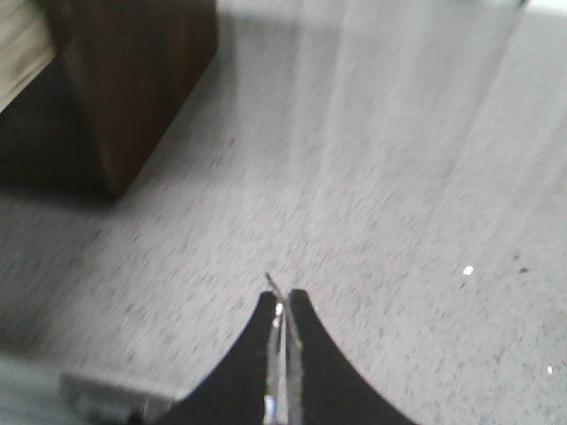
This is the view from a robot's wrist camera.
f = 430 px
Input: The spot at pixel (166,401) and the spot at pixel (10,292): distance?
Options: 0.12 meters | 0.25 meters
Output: 0.12 meters
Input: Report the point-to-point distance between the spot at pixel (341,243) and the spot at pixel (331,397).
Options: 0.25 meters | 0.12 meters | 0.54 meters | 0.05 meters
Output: 0.25 meters
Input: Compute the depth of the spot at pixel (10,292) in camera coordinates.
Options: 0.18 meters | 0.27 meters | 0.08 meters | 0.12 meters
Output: 0.27 meters
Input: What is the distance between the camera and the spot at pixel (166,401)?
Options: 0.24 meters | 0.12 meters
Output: 0.24 meters
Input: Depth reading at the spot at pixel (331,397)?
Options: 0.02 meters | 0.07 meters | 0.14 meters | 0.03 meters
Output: 0.07 meters
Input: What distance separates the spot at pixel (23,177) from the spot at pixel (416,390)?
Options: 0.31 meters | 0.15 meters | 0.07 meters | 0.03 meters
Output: 0.31 meters
